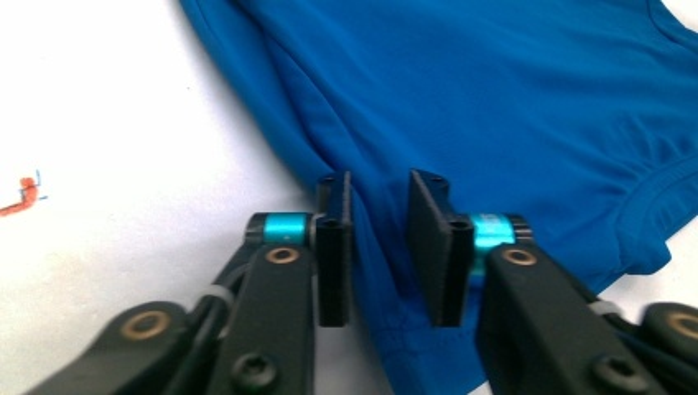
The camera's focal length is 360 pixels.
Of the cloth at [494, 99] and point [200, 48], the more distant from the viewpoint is the cloth at [494, 99].
